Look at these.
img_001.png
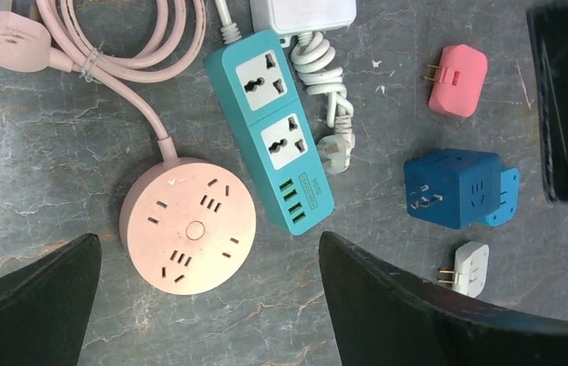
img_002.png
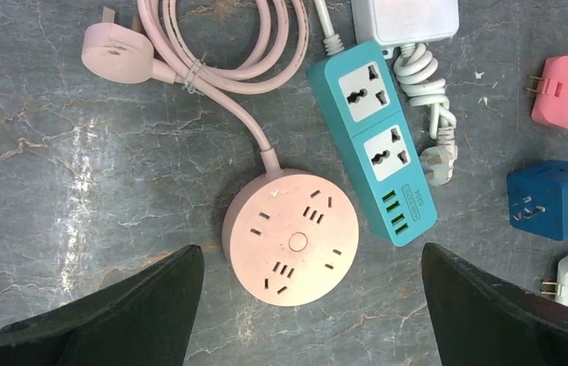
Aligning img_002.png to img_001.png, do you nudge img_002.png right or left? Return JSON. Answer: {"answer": "left"}
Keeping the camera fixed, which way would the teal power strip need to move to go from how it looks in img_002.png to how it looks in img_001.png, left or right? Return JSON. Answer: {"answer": "left"}
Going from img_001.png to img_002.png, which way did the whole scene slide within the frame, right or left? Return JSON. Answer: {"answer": "right"}
